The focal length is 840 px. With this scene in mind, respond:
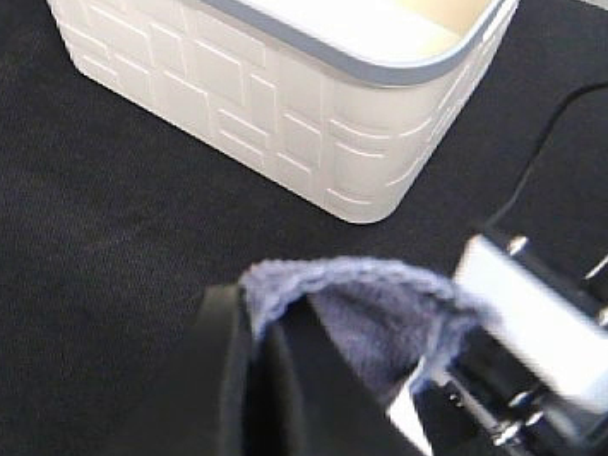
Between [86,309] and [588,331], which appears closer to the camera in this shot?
[588,331]

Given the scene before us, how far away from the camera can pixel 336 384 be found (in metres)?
0.092

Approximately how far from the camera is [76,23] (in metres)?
0.528

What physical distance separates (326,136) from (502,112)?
0.603 feet

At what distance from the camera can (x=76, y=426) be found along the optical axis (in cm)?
48.4

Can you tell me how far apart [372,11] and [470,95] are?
9.5cm

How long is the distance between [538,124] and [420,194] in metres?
0.106

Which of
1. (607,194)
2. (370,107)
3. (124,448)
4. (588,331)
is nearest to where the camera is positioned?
(124,448)

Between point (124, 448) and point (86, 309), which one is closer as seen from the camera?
point (124, 448)

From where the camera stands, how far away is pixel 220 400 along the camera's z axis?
0.288 ft

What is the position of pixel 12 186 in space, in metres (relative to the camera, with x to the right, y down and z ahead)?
(-0.193, -0.027, 0.552)

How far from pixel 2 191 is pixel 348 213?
22.8 cm

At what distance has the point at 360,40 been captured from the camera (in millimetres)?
600

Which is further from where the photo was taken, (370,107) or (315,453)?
(370,107)

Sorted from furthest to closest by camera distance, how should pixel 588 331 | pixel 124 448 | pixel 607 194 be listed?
pixel 607 194
pixel 588 331
pixel 124 448

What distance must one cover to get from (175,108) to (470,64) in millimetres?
198

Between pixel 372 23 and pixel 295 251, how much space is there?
18.3 cm

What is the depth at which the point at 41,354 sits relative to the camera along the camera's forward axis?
50.2cm

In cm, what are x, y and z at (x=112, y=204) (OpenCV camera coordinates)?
(-12.6, -1.5, 55.1)

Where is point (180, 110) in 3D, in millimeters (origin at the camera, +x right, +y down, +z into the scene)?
(-82, -77, 551)

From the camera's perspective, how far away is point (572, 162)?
0.594m

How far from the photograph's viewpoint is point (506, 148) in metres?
0.595

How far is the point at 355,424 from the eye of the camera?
3.34 inches
